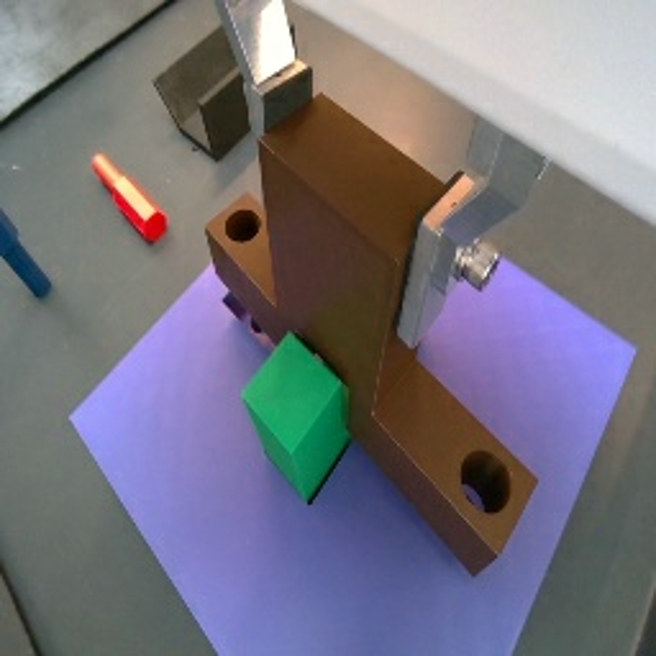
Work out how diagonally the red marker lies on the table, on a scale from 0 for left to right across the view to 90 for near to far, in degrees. roughly 39 degrees
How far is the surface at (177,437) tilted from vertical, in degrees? roughly 90 degrees
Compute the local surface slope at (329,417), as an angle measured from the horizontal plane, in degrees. roughly 90 degrees
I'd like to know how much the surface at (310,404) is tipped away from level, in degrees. roughly 0 degrees
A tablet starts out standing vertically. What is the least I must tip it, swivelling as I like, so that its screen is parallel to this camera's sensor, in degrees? roughly 57 degrees
